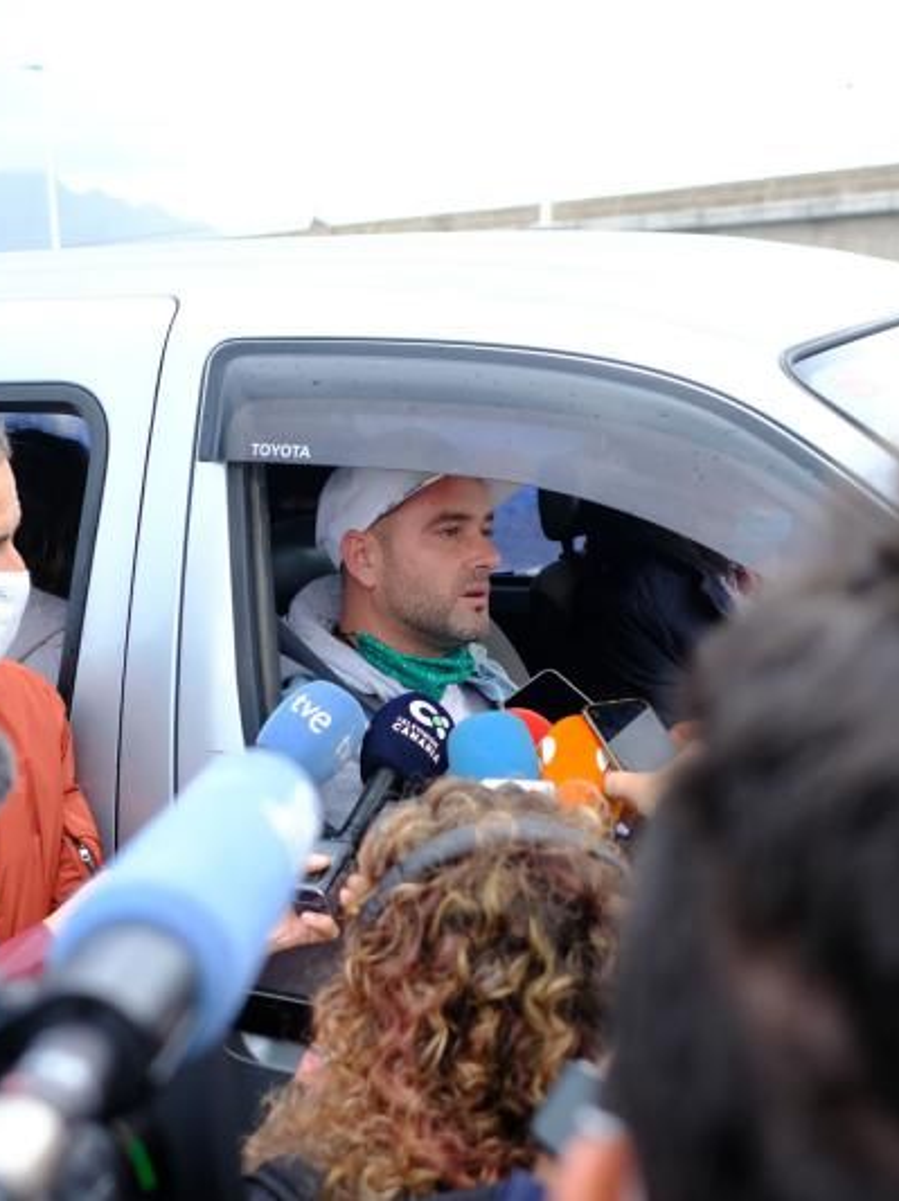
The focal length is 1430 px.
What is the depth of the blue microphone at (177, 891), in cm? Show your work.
Opposite edges: (259, 750), (59, 978)
Real size parallel to the image plane: about 16.9 cm
Size in the image = sqrt((259 - 59)^2 + (978 - 750)^2) = 303 px
Depth = focal length * real size / size in the image = 1430 * 16.9 / 303 = 79.8 cm
